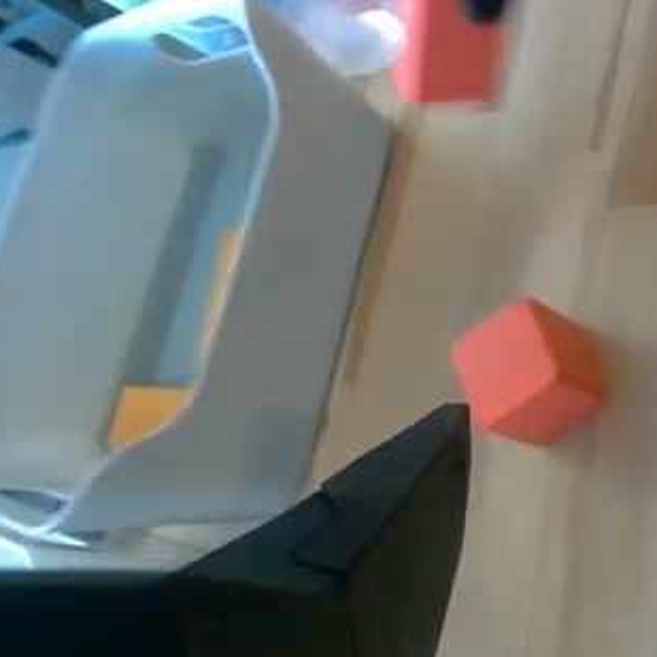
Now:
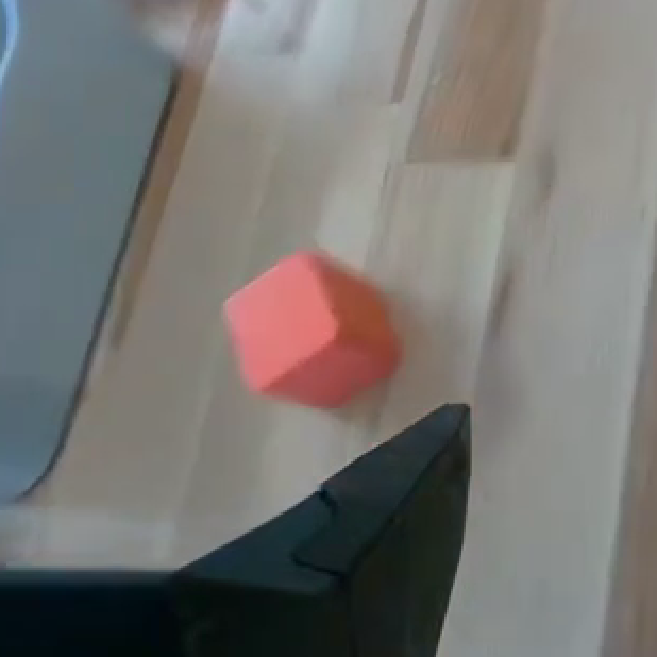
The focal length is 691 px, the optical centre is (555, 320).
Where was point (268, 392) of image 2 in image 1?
[494, 431]
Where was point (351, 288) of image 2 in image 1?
[563, 332]
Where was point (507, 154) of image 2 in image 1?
out of view
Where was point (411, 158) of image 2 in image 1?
[611, 203]
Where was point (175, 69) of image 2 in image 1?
[391, 134]
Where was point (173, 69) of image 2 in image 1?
[390, 134]
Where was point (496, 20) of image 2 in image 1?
out of view
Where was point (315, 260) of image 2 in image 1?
[533, 308]
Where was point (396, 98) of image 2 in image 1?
[595, 147]
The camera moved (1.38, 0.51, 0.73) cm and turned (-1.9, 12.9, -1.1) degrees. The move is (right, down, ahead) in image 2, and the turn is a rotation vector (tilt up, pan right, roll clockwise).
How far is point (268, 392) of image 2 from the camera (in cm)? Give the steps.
In image 1: (494, 431)
Lens distortion: small
Corrected for the turn = (494, 431) rotated by (1.9, -12.9, 1.1) degrees = (330, 409)
Shift in x = 330 - 268 = 62 px
Pixels from centre = 330 - 555 = -225 px
Depth = (focal length * move right - pixels from centre * move ahead) / shift = (691 * 1.38 - (-225) * 0.73) / 62 = (953.58 - (-164.25)) / 62 = 1117.83 / 62 = 18.0 cm
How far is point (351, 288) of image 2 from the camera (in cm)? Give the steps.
In image 1: (563, 332)
Lens distortion: small
Corrected for the turn = (563, 332) rotated by (1.9, -12.9, 1.1) degrees = (405, 308)
Shift in x = 405 - 351 = 54 px
Pixels from centre = 405 - 555 = -150 px
Depth = (focal length * move right - pixels from centre * move ahead) / shift = (691 * 1.38 - (-150) * 0.73) / 54 = (953.58 - (-109.5)) / 54 = 1063.08 / 54 = 19.7 cm
